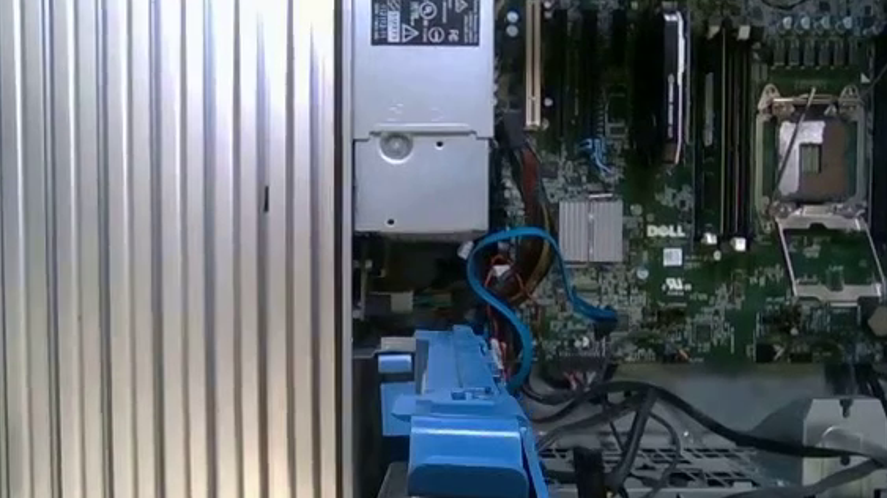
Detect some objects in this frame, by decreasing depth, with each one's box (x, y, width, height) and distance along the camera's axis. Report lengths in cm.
- black cable: [529, 385, 76, 39], 44.2 cm
- black cable: [536, 380, 349, 85], 43.9 cm
- black cable: [521, 375, 56, 47], 43.3 cm
- CPU socket: [753, 85, 132, 219], 43.1 cm
- blue cable: [466, 227, 150, 165], 42.9 cm
- blue cable: [577, 139, 37, 38], 42.2 cm
- black cable: [608, 389, 49, 101], 26.4 cm

